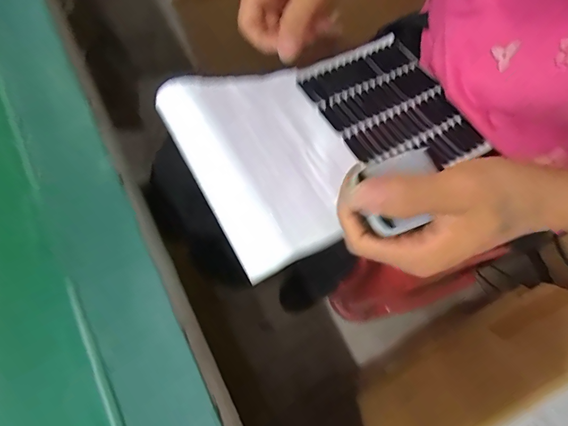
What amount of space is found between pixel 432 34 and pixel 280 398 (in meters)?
0.695

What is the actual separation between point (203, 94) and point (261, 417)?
655mm

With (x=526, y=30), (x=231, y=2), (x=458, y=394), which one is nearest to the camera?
(x=526, y=30)

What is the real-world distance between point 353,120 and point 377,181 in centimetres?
16.8

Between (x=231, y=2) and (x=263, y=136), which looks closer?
(x=263, y=136)

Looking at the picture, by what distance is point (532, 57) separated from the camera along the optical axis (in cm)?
28.9

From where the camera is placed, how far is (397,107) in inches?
14.25

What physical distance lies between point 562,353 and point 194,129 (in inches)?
22.30

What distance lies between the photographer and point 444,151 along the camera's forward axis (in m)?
0.343

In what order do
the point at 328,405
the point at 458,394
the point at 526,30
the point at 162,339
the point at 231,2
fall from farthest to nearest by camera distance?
the point at 328,405 > the point at 231,2 > the point at 458,394 > the point at 162,339 > the point at 526,30

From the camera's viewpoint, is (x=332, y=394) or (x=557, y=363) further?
(x=332, y=394)

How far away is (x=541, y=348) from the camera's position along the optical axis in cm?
52.0

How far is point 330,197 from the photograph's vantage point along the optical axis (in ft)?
0.981

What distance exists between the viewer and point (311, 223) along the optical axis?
280mm

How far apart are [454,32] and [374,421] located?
0.541m

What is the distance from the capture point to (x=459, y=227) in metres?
0.197

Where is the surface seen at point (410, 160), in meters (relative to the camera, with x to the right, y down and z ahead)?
(0.076, -0.032, 0.219)

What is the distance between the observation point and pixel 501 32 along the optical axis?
11.97 inches

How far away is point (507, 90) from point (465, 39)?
0.197 ft

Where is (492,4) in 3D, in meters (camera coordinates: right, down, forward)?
(0.171, -0.171, 0.298)

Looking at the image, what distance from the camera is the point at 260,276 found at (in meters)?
0.263

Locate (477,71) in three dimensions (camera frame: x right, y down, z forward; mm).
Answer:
(178, -129, 332)

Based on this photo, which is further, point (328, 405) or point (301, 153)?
point (328, 405)
